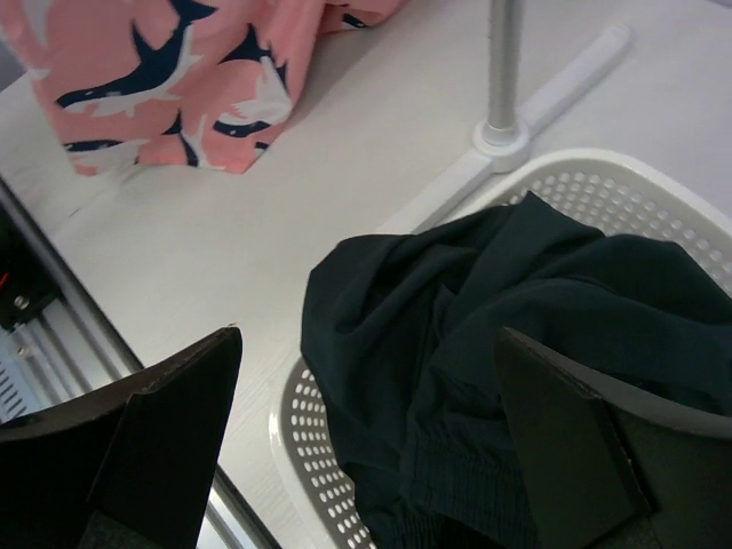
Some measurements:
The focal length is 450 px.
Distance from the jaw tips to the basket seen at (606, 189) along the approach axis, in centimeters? about 21.1 cm
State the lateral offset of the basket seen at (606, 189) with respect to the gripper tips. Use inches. right 7.8 in
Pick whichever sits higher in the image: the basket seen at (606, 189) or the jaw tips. the basket seen at (606, 189)
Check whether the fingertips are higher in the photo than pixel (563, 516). yes
